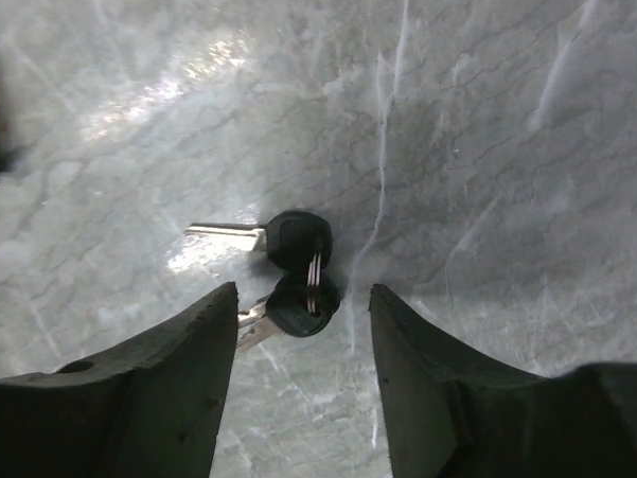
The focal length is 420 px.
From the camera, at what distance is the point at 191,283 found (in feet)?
0.544

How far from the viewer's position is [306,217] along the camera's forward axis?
14.2cm

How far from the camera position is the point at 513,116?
0.122m

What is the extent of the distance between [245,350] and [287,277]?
0.044m

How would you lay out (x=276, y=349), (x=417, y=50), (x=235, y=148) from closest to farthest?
(x=417, y=50), (x=235, y=148), (x=276, y=349)

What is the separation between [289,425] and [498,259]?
0.121 metres

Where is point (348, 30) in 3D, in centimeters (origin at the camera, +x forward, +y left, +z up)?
(11.9, -0.9, 6.0)

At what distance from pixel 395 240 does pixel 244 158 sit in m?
0.059

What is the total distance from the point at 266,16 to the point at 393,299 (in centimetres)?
9.1

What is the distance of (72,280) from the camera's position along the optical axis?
17.4 cm

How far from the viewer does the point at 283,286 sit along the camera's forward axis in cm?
15.3

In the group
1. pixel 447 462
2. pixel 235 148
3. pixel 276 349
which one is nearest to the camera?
pixel 447 462

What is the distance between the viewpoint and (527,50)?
0.115 m

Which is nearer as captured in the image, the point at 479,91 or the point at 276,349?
the point at 479,91

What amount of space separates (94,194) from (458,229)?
0.132m

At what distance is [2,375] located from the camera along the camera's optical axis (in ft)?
0.683

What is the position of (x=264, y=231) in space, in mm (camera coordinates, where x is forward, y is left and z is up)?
(150, 19, 3)

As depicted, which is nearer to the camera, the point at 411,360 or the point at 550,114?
the point at 411,360

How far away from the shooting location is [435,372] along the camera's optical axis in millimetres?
71

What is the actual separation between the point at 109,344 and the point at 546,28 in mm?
203

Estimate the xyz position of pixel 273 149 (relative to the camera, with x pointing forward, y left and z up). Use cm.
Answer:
(13.7, 1.5, 2.9)

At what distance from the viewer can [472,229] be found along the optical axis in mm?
139

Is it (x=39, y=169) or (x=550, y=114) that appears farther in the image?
(x=39, y=169)
